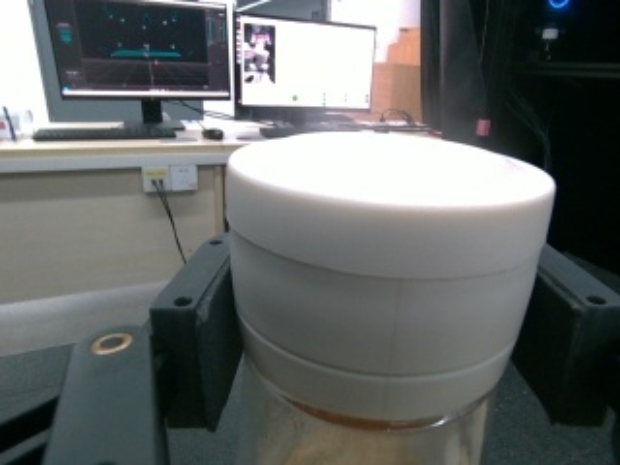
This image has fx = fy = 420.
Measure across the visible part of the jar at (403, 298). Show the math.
Real size ≈ 5.1 cm
Opposite edges: (235, 298), (527, 298)
Size in the image = 527 - 235 = 292 px
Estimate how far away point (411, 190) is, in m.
0.06
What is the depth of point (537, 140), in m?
1.46
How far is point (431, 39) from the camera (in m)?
1.70
